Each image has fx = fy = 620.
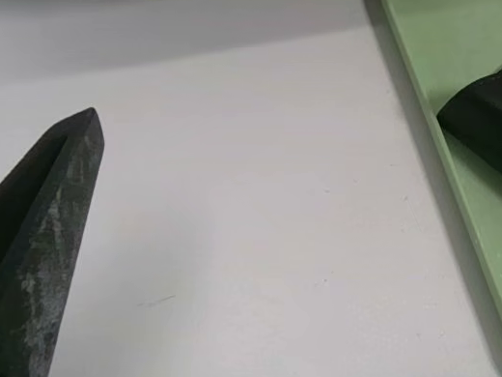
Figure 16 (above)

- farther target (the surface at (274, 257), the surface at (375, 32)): the surface at (375, 32)
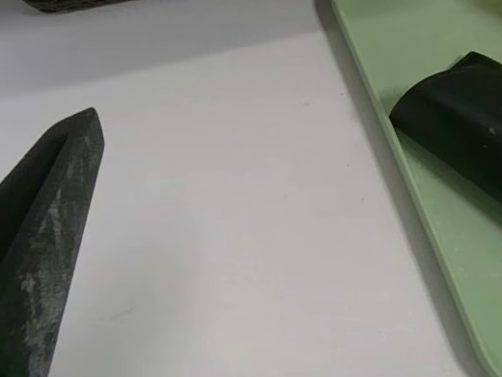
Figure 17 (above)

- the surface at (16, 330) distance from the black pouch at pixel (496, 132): 25.2 centimeters
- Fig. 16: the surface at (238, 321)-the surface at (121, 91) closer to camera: the surface at (238, 321)
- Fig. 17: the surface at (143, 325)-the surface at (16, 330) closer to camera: the surface at (16, 330)
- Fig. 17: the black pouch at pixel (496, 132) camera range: 28.4 centimeters
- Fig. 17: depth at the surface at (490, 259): 30.0 centimeters
